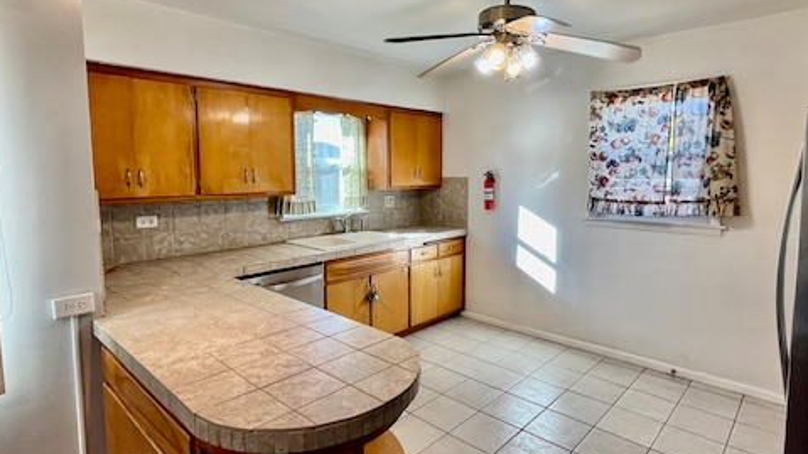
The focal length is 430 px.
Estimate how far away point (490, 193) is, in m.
4.172
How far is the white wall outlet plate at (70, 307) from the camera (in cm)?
168.9
